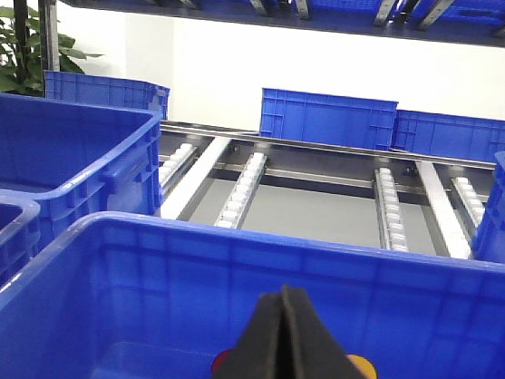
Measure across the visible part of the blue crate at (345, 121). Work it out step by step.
Actual size ≈ 37.7 cm
Edge pixels: (262, 113), (392, 126)
Size in the image = sqrt((392 - 262)^2 + (126 - 113)^2) = 131 px
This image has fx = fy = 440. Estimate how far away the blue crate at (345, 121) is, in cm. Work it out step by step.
Distance from the camera = focal length * actual size / size in the image = 440 * 37.7 / 131 = 126.6 cm
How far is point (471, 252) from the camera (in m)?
0.688
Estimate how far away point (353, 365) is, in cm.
7.8
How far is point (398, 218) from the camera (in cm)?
80.3
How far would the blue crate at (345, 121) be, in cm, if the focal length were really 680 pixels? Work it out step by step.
Distance from the camera = focal length * actual size / size in the image = 680 * 37.7 / 131 = 195.7 cm
